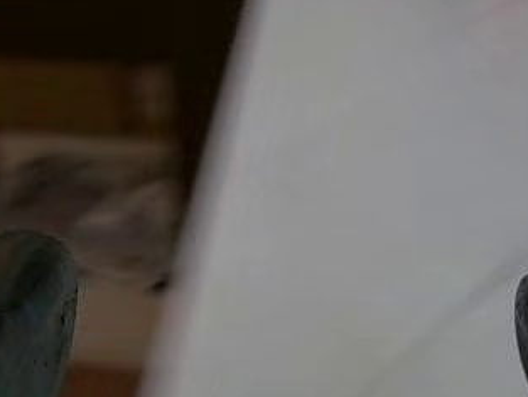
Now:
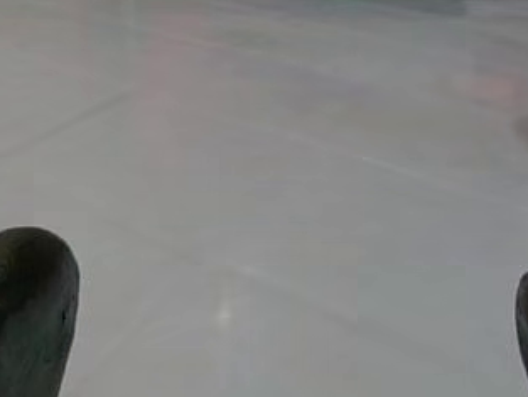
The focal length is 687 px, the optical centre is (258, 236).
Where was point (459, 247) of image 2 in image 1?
out of view
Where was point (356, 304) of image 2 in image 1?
out of view
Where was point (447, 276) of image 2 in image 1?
out of view
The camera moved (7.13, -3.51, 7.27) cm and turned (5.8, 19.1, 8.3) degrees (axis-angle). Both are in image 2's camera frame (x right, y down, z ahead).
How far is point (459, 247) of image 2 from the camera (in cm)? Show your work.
Match in image 1: out of view, so can't triangulate
Depth ≈ 24.5 cm
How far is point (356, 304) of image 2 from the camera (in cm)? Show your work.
Match in image 1: out of view, so can't triangulate
Depth ≈ 20.8 cm
